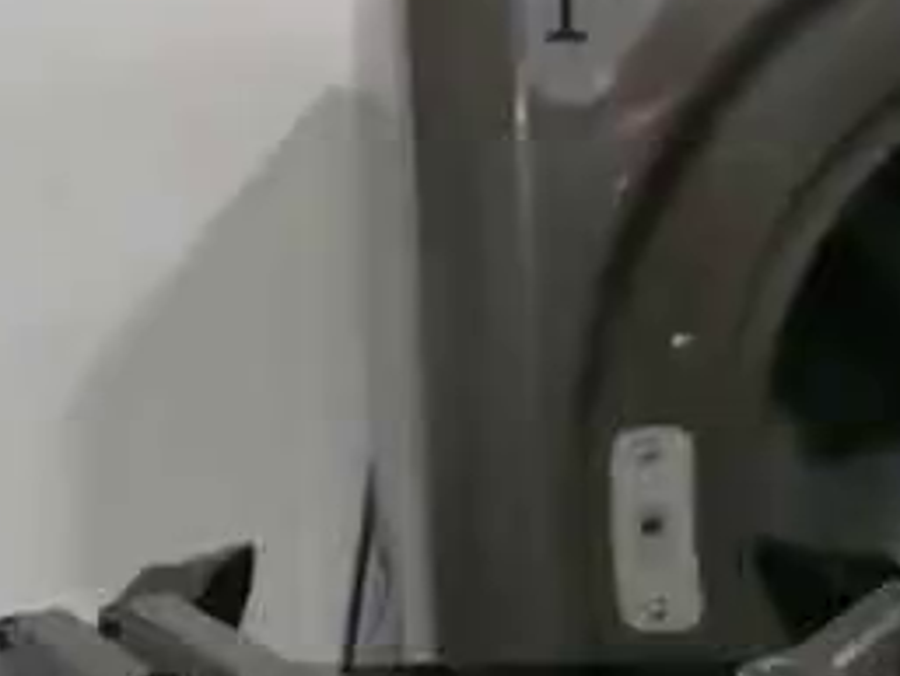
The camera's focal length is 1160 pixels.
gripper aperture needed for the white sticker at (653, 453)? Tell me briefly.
Width-wise, the white sticker at (653, 453) comes in at 36 mm.

